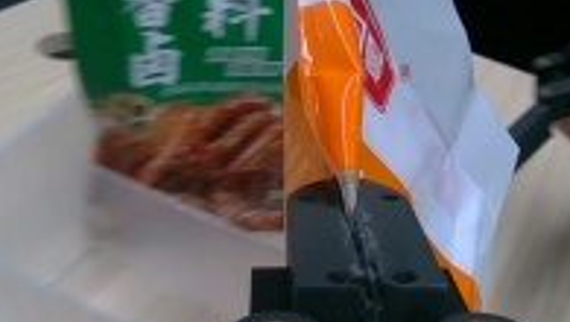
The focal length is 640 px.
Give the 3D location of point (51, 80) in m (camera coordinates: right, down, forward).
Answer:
(-0.178, -0.061, 0.487)

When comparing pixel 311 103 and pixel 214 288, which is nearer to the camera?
pixel 311 103

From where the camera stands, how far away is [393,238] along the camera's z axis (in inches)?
3.48

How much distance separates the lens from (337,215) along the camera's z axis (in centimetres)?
9.7

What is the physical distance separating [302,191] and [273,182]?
242 mm

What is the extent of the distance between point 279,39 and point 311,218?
0.705 feet

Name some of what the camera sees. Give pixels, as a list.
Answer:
- clear plastic container (62, 282)

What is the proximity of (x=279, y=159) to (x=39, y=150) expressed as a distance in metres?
0.120

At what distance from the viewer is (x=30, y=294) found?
22.8 centimetres

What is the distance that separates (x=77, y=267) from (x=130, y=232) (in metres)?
0.039

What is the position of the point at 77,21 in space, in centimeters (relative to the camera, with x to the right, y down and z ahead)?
(-8.8, -5.9, 27.2)

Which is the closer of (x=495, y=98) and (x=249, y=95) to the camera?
(x=249, y=95)

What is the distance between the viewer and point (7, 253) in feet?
0.994

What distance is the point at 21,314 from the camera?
0.798 ft

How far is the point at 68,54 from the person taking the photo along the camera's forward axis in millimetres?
532

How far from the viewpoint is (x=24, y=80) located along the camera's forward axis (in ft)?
1.589

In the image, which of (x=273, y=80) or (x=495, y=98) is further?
(x=495, y=98)

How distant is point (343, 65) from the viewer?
4.16 inches
